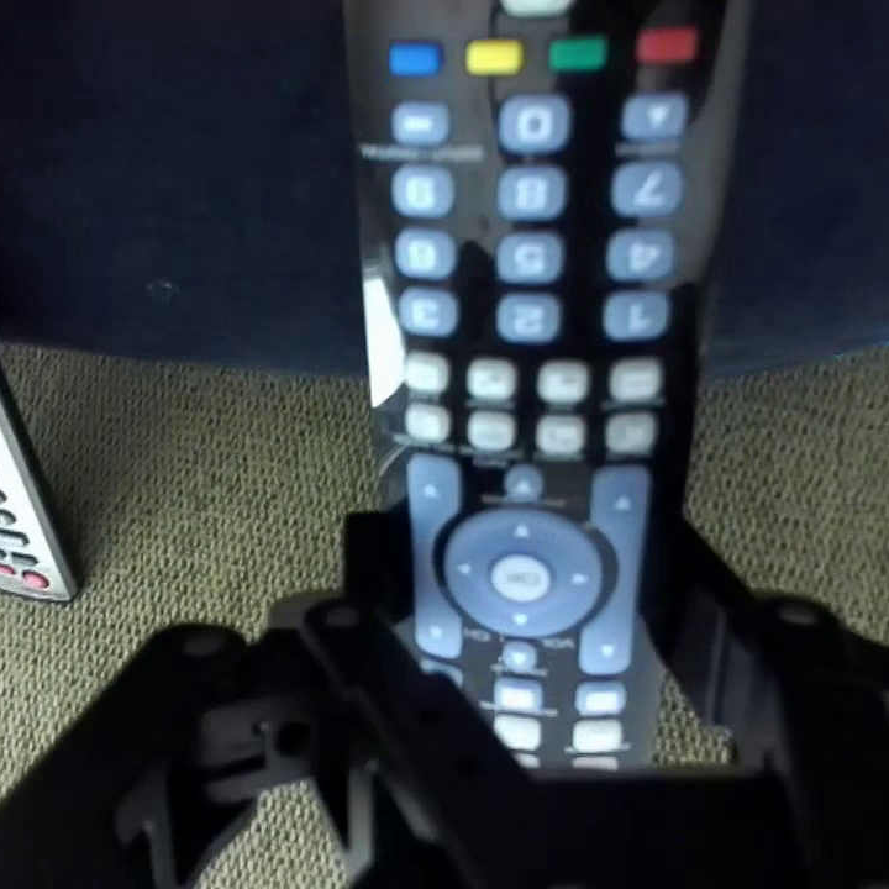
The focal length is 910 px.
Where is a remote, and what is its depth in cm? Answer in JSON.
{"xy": [543, 109], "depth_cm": 11.5}
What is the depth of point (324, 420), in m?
0.286
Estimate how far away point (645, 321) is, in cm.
12.7
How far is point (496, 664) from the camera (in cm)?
15.8
